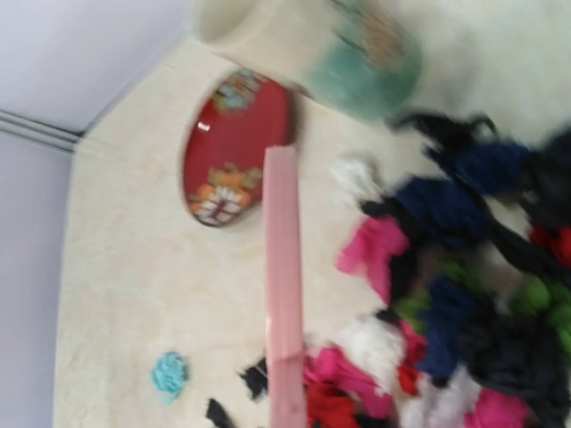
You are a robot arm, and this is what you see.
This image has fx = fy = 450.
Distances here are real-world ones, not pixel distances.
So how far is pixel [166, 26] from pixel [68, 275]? 426 mm.
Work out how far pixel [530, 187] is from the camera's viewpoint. 212 mm.
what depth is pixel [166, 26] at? 602 mm.
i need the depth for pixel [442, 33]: 296 mm.
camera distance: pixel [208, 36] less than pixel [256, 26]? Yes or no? No.
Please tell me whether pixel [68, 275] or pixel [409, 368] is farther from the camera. Pixel [68, 275].
